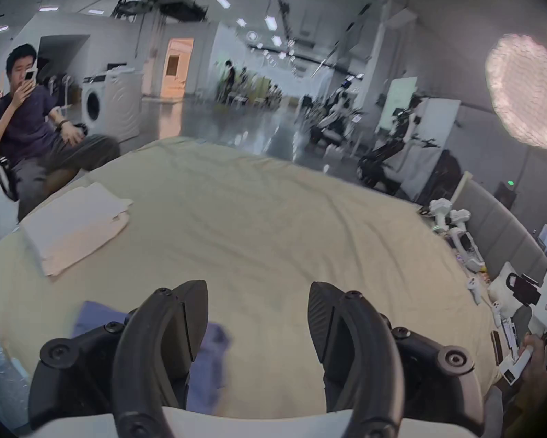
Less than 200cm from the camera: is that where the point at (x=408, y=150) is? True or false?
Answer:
false
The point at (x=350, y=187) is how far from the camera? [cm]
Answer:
About 99.5cm.
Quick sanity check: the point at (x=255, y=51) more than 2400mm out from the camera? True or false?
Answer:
true
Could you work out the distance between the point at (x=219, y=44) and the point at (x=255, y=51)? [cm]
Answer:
approx 140.5cm
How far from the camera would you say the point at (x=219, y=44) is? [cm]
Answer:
The point at (x=219, y=44) sits about 451.7cm away.
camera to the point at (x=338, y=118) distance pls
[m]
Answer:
I'd estimate 3.634m.
